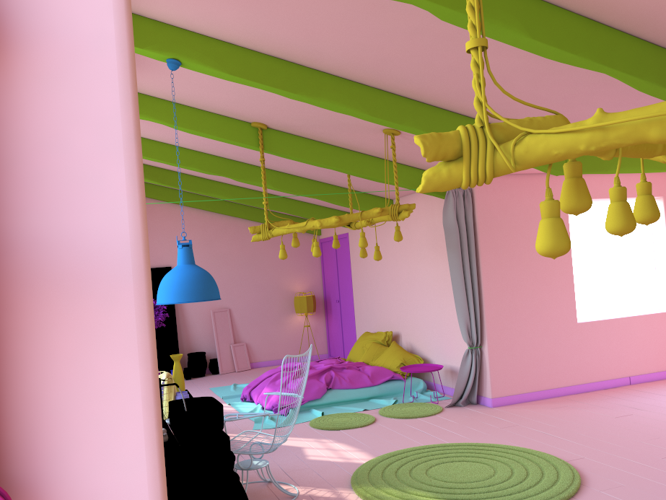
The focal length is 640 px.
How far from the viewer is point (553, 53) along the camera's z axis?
4096 mm

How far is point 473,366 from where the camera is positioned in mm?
8107

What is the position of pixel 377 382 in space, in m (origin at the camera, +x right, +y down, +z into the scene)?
(0.64, 1.89, 9.14)

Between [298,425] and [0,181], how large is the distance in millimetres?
7395

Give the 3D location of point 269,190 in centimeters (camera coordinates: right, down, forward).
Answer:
(-112, -104, 1125)

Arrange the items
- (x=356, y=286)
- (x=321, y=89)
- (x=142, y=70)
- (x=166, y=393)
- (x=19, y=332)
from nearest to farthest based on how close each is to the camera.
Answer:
(x=19, y=332), (x=166, y=393), (x=321, y=89), (x=142, y=70), (x=356, y=286)

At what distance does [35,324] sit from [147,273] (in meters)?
0.15

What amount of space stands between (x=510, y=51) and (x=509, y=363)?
15.0 ft

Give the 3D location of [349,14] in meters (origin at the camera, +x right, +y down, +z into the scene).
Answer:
(0.12, -1.67, 4.58)

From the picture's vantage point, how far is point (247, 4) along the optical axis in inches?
185

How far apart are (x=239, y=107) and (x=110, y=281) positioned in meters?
6.44

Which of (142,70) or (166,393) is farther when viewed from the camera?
(142,70)

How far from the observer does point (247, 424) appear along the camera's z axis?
8.06 m

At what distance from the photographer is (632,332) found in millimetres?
8860

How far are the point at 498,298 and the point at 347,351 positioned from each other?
5051 mm

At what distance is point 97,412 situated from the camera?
796 millimetres

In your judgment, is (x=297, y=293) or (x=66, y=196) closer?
(x=66, y=196)

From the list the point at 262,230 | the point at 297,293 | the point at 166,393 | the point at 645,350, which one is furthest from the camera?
the point at 297,293

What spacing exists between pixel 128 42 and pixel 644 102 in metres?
5.26

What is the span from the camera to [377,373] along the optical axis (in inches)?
366

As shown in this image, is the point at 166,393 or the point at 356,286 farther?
the point at 356,286

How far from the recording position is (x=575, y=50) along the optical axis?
4082 millimetres

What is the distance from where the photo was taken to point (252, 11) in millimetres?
4774
